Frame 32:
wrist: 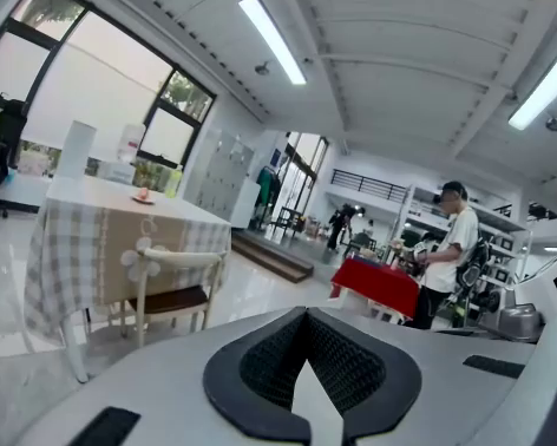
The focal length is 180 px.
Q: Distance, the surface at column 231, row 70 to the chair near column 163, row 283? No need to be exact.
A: Around 3.4m.
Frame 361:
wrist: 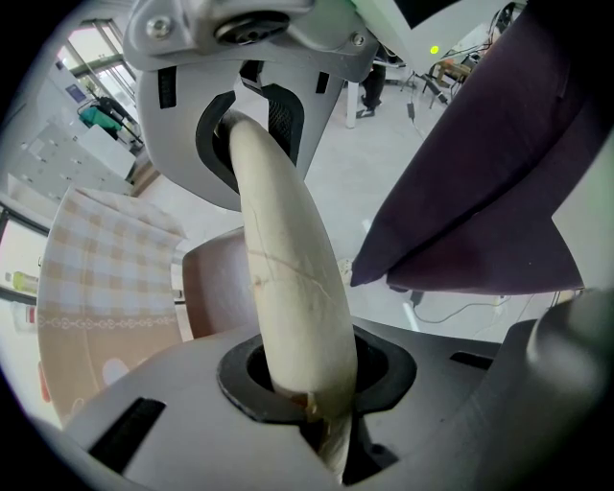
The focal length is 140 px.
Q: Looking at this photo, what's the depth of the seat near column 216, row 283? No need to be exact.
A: The seat near column 216, row 283 sits about 0.4m away.
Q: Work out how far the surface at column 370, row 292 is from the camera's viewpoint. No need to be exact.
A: It's about 0.7m away.
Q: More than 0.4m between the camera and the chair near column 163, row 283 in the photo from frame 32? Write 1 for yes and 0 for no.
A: 1
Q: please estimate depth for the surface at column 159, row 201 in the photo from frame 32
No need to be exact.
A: It's roughly 0.8m from the lens.
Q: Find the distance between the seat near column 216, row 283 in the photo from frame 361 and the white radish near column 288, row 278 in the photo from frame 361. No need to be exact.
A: 0.4m or so.
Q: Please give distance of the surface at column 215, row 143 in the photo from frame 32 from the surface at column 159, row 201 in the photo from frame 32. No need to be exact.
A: Approximately 2.2m.
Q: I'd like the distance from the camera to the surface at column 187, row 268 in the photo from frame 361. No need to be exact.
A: I'd estimate 0.4m.
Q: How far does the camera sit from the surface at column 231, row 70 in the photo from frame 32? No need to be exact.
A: Roughly 2.5m from the viewpoint.
